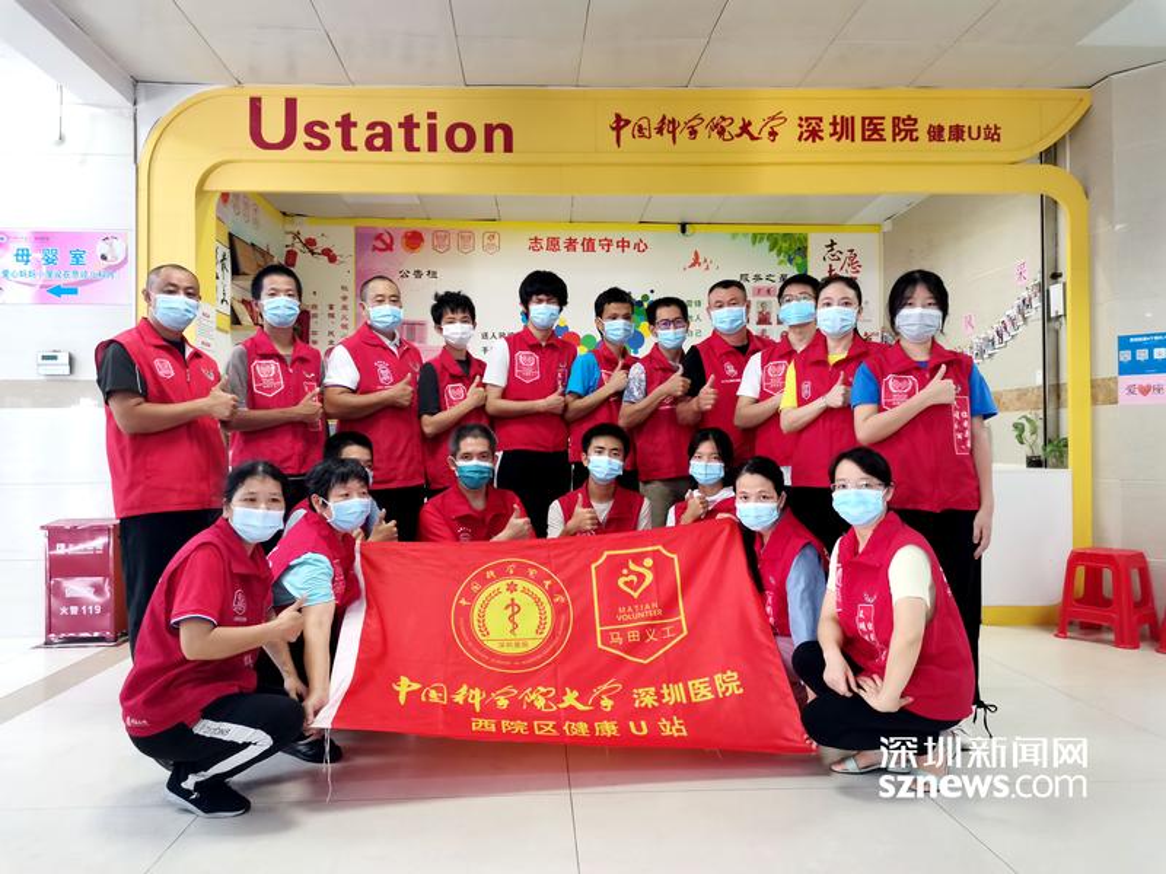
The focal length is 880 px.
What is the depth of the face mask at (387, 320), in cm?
348.0
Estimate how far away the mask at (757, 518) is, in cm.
290.0
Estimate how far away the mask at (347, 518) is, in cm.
284.0
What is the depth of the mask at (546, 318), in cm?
375.0
